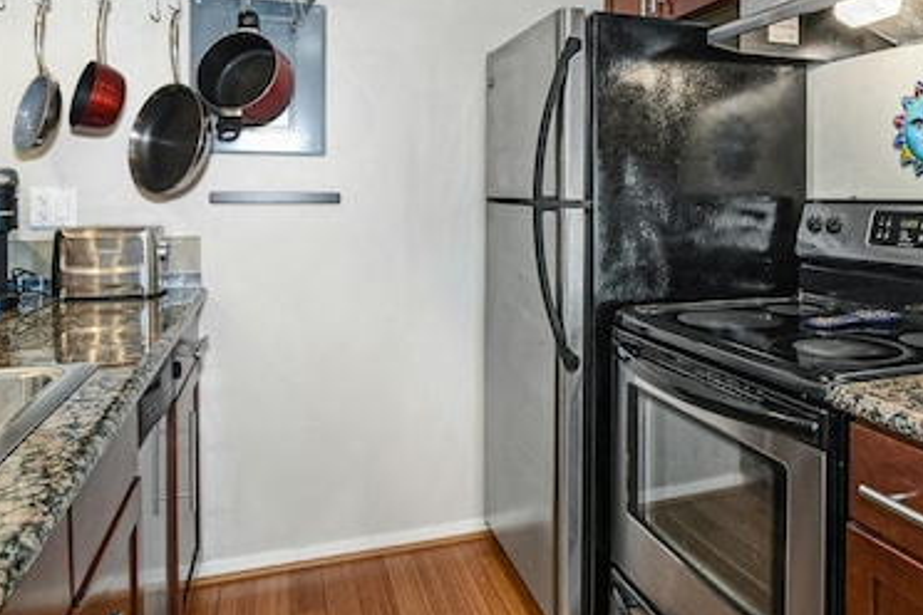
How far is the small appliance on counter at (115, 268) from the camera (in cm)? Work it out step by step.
Edges: (52, 263), (163, 262)
Actual span ≈ 30.5 cm
Span in pixels = √((163 - 52)² + (263 - 262)²) = 111 px
Focal length ≈ 770 px
Distance from the camera = focal length · actual span / span in pixels = 770 · 30.5 / 111 = 211.6 cm
